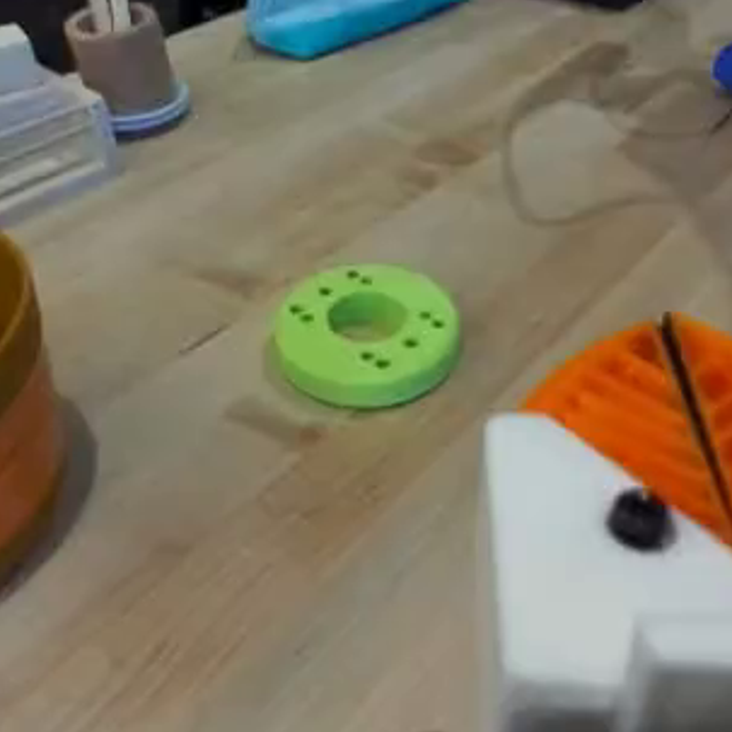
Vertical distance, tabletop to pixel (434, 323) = 2.0 cm
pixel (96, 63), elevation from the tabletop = 5.1 cm
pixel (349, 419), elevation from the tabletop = 0.0 cm
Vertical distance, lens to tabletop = 28.6 cm
